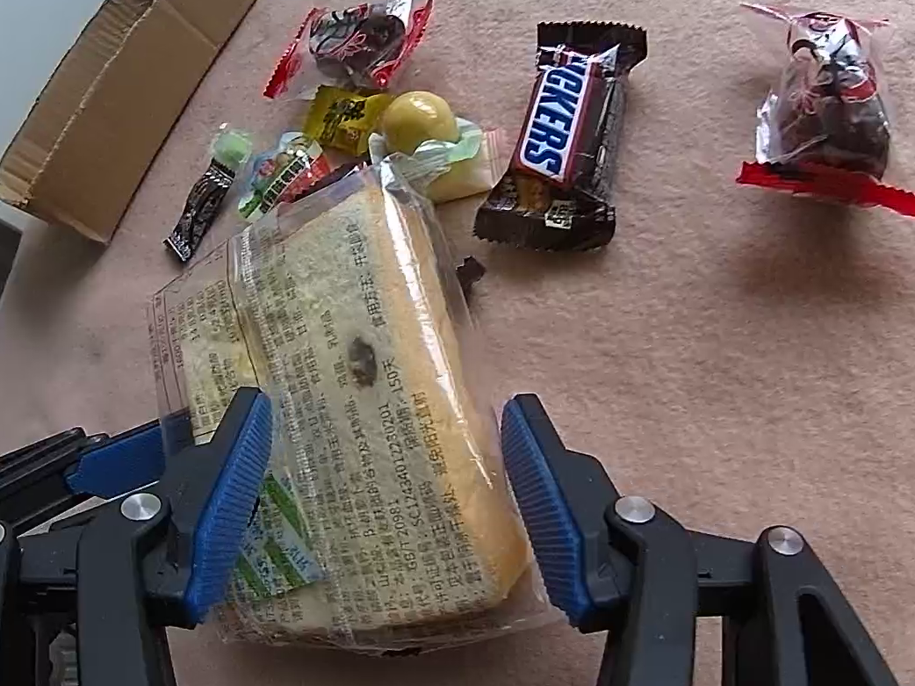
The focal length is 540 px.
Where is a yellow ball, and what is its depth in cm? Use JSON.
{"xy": [419, 117], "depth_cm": 17.5}
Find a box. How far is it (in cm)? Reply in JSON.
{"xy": [111, 101], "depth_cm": 28.3}
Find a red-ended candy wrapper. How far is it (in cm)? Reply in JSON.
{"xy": [824, 121], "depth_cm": 9.3}
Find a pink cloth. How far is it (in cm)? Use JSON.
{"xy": [702, 399], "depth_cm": 11.3}
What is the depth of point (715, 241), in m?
0.13
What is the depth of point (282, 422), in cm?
12.5
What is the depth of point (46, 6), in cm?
42.3
